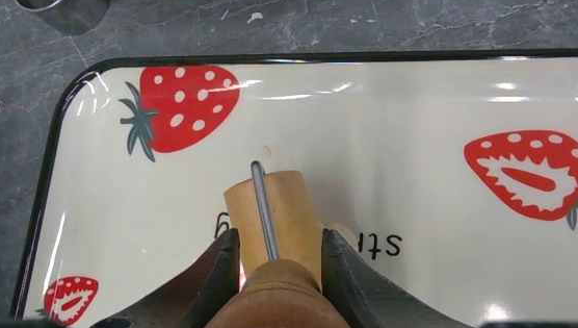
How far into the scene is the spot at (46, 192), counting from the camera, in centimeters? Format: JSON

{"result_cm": 29.9}

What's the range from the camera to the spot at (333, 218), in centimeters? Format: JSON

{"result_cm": 24.7}

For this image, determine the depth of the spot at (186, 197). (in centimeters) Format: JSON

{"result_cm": 27.5}

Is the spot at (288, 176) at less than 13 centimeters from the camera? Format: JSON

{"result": false}

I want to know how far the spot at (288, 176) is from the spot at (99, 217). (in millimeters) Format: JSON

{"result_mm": 150}

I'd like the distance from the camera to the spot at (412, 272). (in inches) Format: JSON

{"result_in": 9.0}

